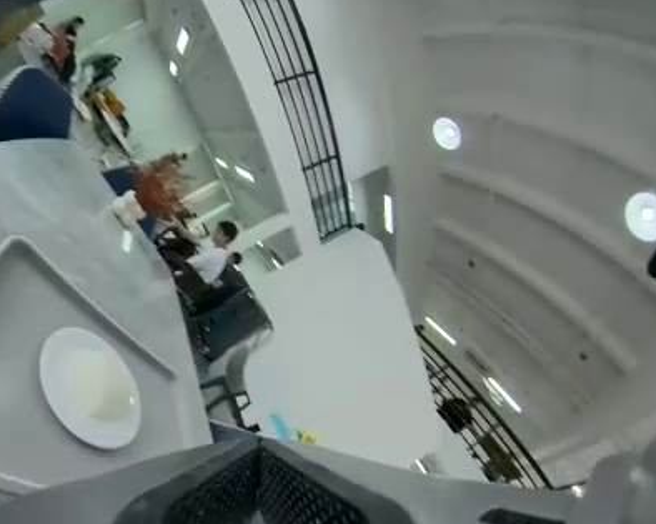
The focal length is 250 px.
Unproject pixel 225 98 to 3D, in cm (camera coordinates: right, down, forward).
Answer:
(-147.9, -274.5, 367.2)

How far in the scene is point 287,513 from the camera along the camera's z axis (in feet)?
0.214

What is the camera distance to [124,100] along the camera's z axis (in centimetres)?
373.0

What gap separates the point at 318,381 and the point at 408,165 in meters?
4.227

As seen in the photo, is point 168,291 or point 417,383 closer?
point 168,291

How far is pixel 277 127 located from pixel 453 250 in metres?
4.183

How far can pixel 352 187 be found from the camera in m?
5.176

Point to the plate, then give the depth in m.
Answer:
[92,383], 0.184 m

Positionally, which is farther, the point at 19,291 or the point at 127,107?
the point at 127,107

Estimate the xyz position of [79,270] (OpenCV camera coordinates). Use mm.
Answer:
(-393, -6, 282)

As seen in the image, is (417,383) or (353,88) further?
(353,88)

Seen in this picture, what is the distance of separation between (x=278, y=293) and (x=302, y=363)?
1.236m

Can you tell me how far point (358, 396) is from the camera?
2727 mm

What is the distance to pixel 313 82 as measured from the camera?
367.0cm

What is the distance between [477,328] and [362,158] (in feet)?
14.076

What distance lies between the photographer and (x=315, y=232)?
4.885m

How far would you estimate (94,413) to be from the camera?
0.526 ft

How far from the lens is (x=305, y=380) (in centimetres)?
289.4
